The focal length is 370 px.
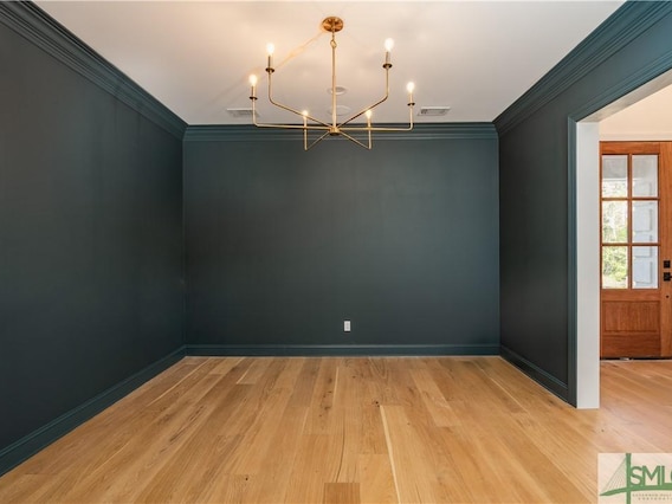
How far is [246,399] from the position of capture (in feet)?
10.2

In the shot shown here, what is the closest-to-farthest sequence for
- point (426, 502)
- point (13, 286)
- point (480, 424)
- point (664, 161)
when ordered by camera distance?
point (426, 502) → point (13, 286) → point (480, 424) → point (664, 161)

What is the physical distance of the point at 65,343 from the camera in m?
2.55

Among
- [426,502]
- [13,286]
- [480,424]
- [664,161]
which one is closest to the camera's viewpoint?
[426,502]

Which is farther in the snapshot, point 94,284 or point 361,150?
point 361,150

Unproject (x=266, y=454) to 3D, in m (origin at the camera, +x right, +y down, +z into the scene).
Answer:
(-0.42, 1.24, 2.25)

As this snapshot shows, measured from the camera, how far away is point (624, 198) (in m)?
4.06

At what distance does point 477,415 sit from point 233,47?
10.6 feet

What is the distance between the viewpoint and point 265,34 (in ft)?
8.15

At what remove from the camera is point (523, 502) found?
1780 millimetres

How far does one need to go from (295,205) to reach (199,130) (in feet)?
4.75

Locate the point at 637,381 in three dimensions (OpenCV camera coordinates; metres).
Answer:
(2.81, 1.21, 3.39)

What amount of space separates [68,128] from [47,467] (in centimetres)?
218

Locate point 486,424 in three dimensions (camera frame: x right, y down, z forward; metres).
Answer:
(1.07, 1.22, 2.60)

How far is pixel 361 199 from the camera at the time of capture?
173 inches

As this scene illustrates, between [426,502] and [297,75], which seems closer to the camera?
[426,502]

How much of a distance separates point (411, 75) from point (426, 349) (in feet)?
9.76

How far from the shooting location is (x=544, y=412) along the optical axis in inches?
110

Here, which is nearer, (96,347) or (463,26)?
(463,26)

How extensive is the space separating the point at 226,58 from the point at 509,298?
12.0ft

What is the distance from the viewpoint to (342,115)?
3999 millimetres

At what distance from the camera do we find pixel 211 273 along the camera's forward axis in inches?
175

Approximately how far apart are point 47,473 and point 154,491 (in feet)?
2.29
